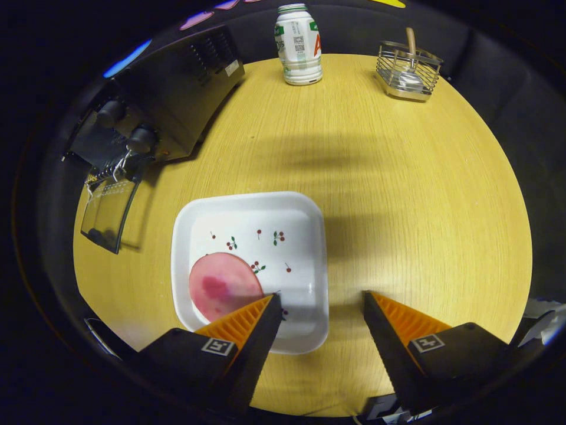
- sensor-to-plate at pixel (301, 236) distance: 18 cm.
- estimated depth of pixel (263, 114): 25 cm.
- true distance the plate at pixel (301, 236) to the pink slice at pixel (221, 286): 10 cm.
